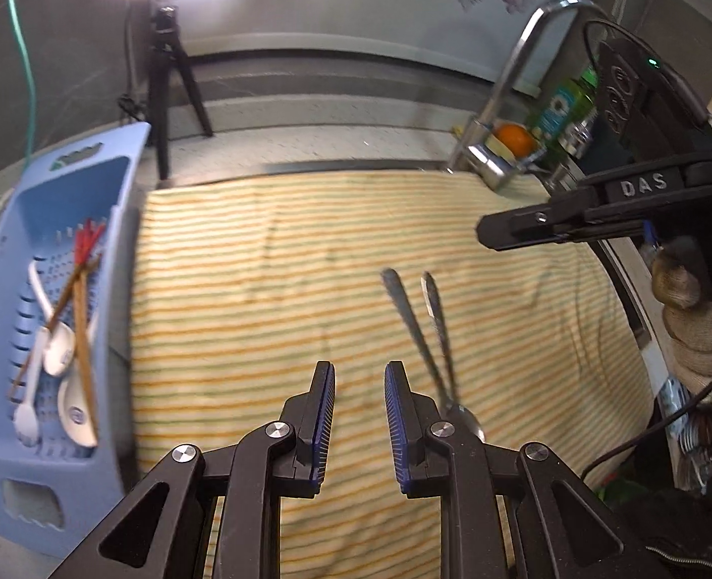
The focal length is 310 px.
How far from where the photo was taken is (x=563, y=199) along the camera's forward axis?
113 mm

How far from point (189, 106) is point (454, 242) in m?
0.380

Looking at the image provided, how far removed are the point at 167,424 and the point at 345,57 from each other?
0.519 meters

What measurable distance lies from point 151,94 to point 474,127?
39.1 cm

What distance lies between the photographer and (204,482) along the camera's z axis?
0.062m

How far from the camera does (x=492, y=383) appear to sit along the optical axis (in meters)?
0.223

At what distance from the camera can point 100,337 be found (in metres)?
0.135

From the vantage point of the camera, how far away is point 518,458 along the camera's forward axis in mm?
64

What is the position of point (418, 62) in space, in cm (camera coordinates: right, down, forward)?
(10.8, -39.6, 42.9)

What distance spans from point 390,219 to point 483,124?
19.6cm

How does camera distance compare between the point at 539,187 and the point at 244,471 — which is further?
the point at 539,187

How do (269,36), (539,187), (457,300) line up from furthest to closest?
(539,187), (269,36), (457,300)

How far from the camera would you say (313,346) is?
21.4 cm

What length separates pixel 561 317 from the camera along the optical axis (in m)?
0.272

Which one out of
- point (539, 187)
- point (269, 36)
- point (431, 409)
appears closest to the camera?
point (431, 409)

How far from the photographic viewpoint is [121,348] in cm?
16.8

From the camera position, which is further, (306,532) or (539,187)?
(539,187)

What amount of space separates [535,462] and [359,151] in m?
0.419

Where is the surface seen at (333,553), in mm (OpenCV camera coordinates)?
(-15, 163, 140)

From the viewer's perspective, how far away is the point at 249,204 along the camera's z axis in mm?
267

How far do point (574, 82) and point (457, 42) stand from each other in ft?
0.775

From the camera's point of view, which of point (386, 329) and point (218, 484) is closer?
point (218, 484)

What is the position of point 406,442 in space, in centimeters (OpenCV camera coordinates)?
(1.3, 4.0, 7.3)
